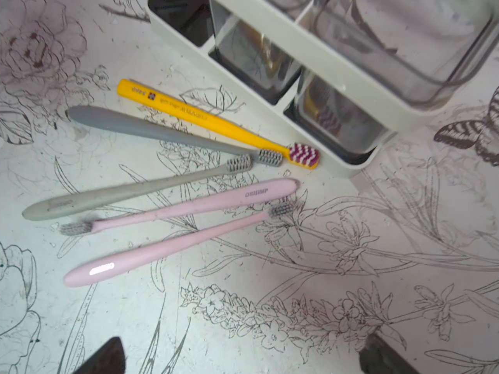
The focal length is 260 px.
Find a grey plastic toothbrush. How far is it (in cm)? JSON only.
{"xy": [100, 118], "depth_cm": 22.6}
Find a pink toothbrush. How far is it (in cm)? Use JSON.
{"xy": [119, 263], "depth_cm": 20.6}
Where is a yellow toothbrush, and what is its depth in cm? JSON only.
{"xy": [300, 153], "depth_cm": 20.5}
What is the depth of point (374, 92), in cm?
12.6
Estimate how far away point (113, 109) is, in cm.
22.9
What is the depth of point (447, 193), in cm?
21.1
